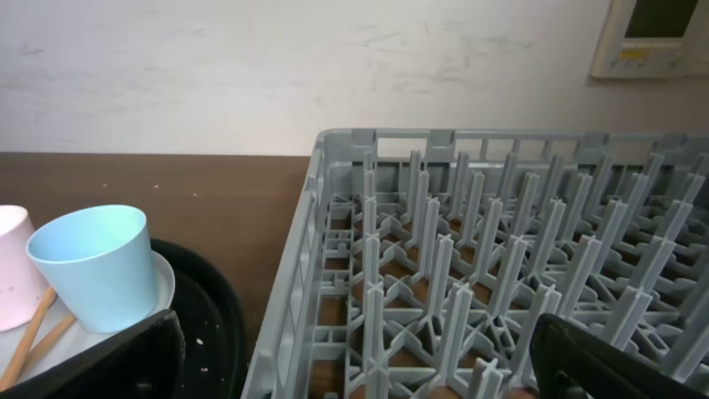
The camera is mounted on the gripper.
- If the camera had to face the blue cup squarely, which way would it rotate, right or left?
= left
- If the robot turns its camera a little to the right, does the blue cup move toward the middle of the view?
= no
